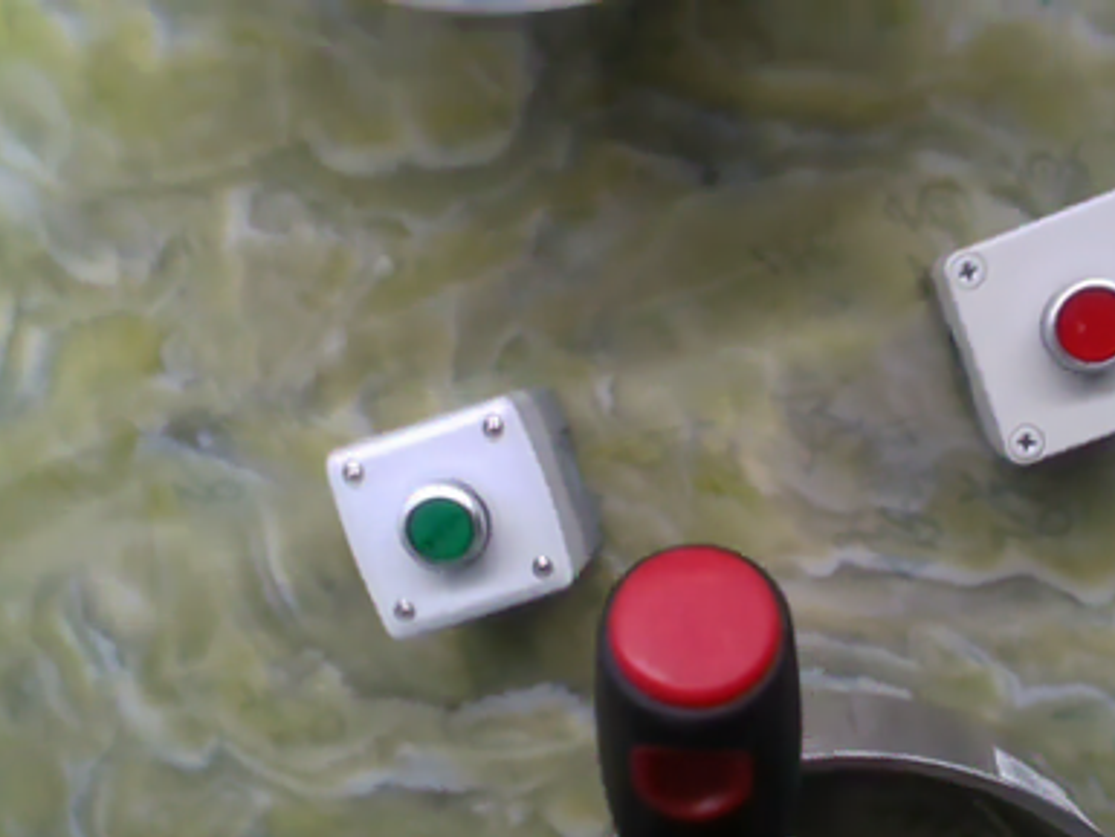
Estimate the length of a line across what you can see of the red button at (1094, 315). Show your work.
Actual size ≈ 2.5 cm
Endpoints: (1094, 285), (1094, 366)
Apparent size = 366 - 285 = 81 px
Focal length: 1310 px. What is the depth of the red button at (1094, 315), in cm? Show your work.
Depth = focal length * actual size / apparent size = 1310 * 2.5 / 81 = 40.4 cm
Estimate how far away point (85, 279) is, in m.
0.523
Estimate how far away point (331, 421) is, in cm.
52.8
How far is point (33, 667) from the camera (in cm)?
54.9
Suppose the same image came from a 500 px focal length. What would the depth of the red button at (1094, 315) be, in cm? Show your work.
Depth = focal length * actual size / apparent size = 500 * 2.5 / 81 = 15.4 cm
